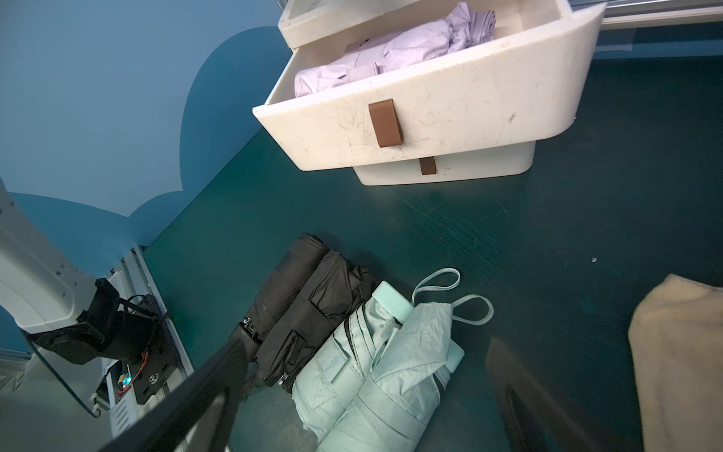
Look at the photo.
The spot at pixel <546, 208> vs the spot at pixel <343, 187>: is the first one farther from the camera?
1) No
2) Yes
Answer: 1
Work out which of the spot at pixel <73, 190> and the spot at pixel <604, 161> is closer to the camera.
1) the spot at pixel <73, 190>
2) the spot at pixel <604, 161>
Answer: 2
In this image, which is closer: the spot at pixel <350, 336> or the spot at pixel <84, 303>?
1) the spot at pixel <84, 303>
2) the spot at pixel <350, 336>
Answer: 2
What depth would a depth sensor at the camera report for the spot at pixel <462, 375>?
1) 4 inches
2) 10 inches
3) 17 inches
4) 6 inches
Answer: 2
Tell me how far it is between the spot at pixel <84, 303> and the spot at pixel <546, 208>.
1) 18 inches
2) 26 inches
3) 37 inches
4) 54 inches
Answer: 2
